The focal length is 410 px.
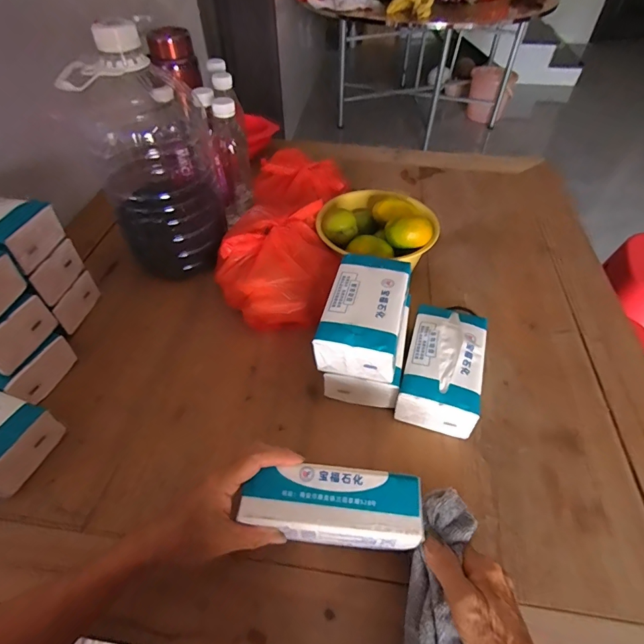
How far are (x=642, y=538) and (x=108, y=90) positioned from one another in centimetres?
83.7

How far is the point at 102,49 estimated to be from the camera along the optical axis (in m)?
0.48

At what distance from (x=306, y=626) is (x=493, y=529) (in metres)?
0.21

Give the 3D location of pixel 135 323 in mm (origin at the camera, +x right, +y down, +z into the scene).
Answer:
(-278, 3, 607)

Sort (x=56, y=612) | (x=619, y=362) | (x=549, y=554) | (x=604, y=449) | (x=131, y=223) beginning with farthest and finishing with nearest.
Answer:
(x=131, y=223) > (x=619, y=362) > (x=604, y=449) > (x=549, y=554) > (x=56, y=612)

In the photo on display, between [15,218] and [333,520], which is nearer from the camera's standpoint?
[333,520]

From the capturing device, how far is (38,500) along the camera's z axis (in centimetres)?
43.7

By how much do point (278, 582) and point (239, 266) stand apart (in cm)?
38.8

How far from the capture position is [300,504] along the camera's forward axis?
351mm

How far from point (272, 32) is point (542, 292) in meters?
2.15

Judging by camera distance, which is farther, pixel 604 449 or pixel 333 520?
pixel 604 449

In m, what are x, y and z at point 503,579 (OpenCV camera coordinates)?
(0.139, 0.197, 0.311)

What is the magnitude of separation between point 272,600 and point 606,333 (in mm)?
560

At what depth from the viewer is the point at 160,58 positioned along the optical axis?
662 mm

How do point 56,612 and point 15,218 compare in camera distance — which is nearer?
point 56,612

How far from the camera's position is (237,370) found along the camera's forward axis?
556 mm

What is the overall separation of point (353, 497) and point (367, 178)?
703 millimetres

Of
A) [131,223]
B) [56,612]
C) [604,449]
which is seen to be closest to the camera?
[56,612]

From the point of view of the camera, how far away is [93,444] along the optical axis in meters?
0.48

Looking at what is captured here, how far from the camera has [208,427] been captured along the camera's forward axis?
49.8 cm

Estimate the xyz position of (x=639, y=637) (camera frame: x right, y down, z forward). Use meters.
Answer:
(0.279, 0.277, 0.356)

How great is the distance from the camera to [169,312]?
0.62 metres

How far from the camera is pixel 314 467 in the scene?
36.9cm
